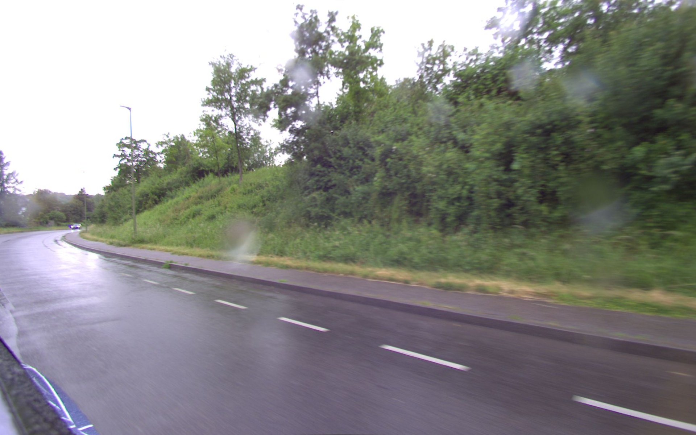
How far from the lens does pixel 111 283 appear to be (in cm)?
935

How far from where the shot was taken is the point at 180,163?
44.4 meters

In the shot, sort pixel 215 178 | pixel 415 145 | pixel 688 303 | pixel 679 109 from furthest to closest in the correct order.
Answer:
pixel 215 178 > pixel 415 145 > pixel 679 109 > pixel 688 303

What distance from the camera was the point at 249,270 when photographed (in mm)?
10009

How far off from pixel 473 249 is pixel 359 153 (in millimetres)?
6410

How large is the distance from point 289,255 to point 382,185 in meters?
3.88

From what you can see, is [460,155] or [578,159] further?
[460,155]

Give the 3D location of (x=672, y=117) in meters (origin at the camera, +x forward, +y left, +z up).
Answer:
(6.90, -6.30, 1.83)

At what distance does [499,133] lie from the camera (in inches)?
369

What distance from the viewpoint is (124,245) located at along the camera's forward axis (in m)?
21.6

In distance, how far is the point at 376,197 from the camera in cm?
1205

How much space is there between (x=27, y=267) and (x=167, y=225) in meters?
10.3

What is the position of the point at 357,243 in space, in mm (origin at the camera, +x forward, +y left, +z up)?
(10756, -436, -774)

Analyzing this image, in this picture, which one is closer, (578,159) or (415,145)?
(578,159)

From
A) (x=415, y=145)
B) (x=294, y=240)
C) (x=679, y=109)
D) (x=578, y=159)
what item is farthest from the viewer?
(x=294, y=240)

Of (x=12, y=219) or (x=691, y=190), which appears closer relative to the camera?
(x=691, y=190)

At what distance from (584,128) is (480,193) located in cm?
259

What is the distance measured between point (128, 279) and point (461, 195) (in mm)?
9503

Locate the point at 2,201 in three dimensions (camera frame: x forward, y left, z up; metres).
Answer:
(70.25, 66.00, 2.86)

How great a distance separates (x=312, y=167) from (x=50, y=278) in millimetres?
9556

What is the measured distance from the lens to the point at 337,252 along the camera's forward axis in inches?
429

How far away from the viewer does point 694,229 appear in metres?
6.62

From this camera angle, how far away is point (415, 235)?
9.87 m
